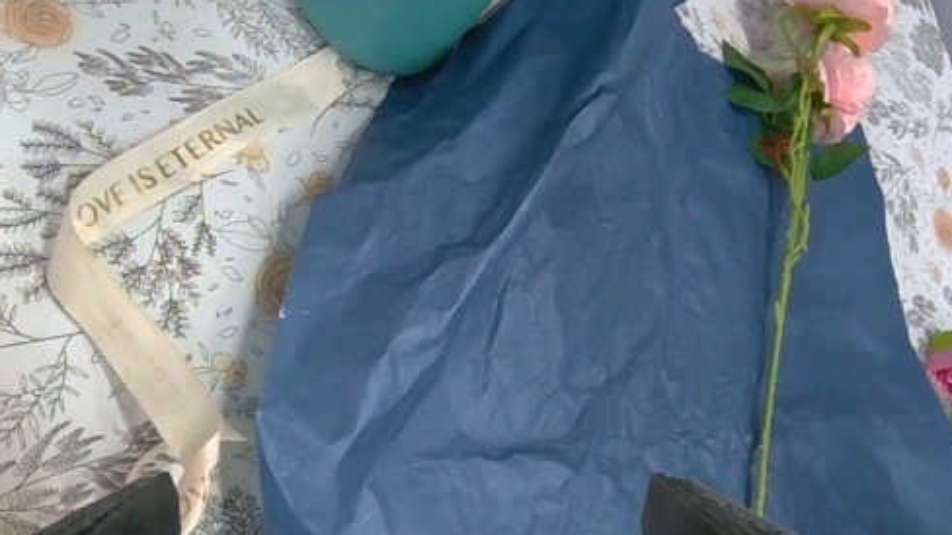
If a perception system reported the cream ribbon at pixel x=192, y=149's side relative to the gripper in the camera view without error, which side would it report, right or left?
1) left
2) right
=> 1) left
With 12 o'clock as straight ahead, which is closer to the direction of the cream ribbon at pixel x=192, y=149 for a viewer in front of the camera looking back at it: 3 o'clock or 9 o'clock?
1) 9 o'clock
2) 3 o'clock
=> 2) 3 o'clock
